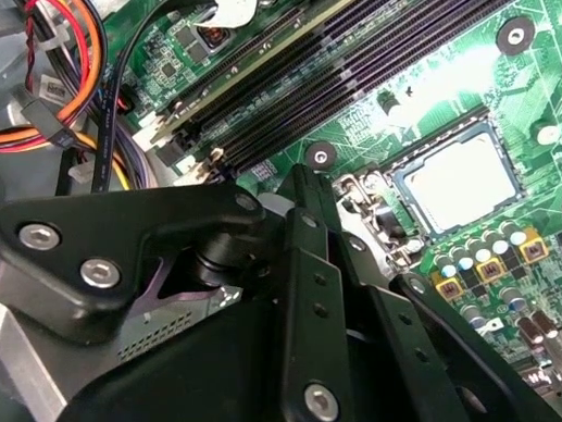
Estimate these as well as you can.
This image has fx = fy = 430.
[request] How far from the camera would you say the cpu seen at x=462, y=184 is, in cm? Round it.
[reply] About 16 centimetres from the camera.
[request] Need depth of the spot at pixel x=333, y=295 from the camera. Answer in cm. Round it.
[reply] 9 centimetres.
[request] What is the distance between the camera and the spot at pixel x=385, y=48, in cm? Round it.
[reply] That's 14 centimetres.
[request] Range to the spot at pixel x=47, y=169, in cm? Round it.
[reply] Estimated at 18 centimetres.
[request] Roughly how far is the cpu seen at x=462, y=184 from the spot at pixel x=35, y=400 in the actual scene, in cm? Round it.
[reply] Roughly 15 centimetres.
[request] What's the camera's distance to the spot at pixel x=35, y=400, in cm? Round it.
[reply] The depth is 7 centimetres.
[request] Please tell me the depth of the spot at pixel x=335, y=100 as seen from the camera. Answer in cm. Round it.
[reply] It's roughly 15 centimetres from the lens.
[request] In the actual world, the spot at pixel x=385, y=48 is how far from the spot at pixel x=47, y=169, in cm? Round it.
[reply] Roughly 14 centimetres.
